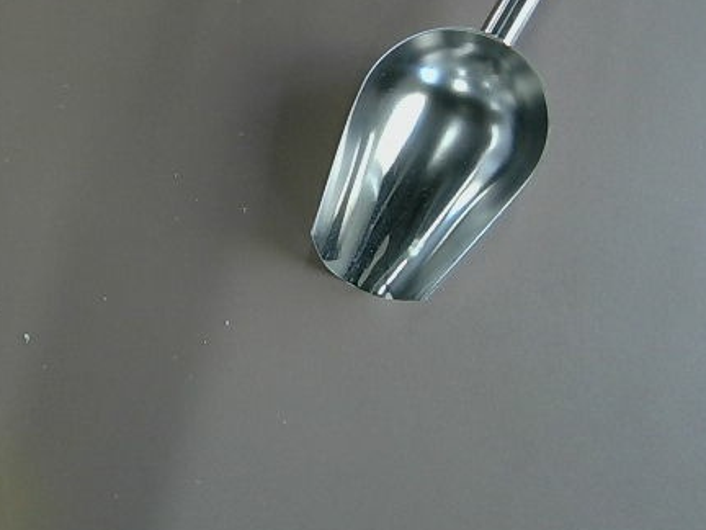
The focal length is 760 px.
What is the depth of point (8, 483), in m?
0.421
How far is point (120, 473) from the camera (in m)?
0.418
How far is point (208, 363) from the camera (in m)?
0.422
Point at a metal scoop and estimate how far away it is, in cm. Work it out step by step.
Pixel: (443, 134)
Opposite edges: (401, 43), (546, 115)
Apparent span = sqrt((546 - 401)^2 + (115 - 43)^2) = 162 px
Actual span ≈ 8.2 cm
Distance = focal length * actual span / apparent span = 760 * 8.2 / 162 = 38.5 cm
